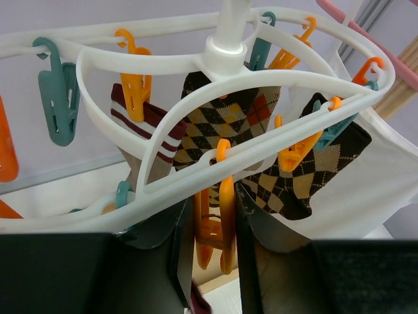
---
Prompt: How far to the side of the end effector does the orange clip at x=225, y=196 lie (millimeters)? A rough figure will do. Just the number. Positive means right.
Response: 5

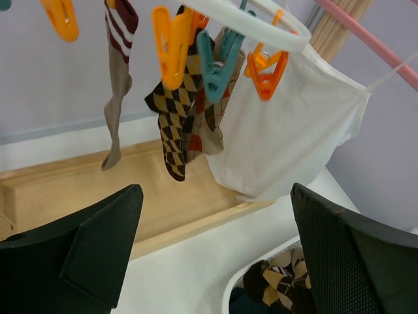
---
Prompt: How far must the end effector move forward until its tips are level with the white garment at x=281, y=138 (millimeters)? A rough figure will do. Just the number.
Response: 262

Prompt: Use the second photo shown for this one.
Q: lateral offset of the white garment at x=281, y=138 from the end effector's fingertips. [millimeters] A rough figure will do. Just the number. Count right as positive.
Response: 128

